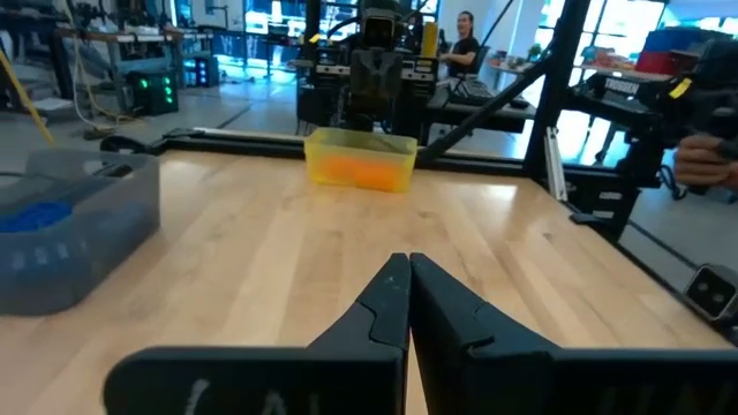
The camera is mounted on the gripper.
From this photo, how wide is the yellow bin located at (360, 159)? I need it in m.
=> 0.171
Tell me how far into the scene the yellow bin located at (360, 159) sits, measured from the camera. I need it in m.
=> 0.582
